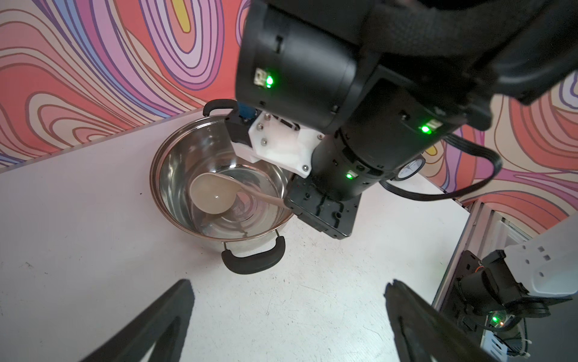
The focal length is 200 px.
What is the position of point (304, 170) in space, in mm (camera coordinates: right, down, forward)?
(13, -6, 186)

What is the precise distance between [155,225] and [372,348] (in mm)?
431

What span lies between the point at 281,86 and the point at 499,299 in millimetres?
469

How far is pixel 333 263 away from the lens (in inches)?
15.82

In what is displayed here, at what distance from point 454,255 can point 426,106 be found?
0.52 metres

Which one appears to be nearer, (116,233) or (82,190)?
(116,233)

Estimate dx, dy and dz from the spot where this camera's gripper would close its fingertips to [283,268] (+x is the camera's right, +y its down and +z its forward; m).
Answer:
(-0.013, 0.109, 0.284)

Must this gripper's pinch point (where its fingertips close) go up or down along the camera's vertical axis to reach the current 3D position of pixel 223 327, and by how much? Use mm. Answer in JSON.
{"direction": "down", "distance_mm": 166}

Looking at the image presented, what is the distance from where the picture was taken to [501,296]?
0.32 m

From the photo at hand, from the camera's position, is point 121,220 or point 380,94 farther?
point 121,220

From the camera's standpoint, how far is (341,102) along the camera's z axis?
0.10m

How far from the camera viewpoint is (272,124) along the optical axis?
7.52 inches

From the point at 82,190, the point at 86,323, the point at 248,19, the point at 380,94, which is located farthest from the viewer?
the point at 82,190

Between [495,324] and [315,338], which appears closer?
[315,338]

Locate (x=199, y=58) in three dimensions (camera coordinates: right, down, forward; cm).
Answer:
(-24.6, -30.3, 54.8)

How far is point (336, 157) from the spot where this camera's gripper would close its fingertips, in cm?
9.4

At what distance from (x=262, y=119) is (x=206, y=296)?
11.58 inches

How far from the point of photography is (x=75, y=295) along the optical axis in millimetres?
300

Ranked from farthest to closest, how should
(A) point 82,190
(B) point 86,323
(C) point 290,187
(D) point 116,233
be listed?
(A) point 82,190, (D) point 116,233, (B) point 86,323, (C) point 290,187

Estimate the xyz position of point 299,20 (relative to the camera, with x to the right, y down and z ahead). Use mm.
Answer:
(4, -61, 83)

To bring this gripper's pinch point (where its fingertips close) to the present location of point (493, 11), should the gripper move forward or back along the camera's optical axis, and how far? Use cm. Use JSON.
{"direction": "back", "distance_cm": 2.8}

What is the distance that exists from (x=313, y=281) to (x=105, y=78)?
58.7 cm

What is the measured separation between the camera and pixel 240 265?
252 millimetres

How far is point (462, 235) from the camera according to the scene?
0.50 meters

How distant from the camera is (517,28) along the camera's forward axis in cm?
6.8

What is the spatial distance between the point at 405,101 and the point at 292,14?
2.61 inches

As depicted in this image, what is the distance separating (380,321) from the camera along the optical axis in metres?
0.36
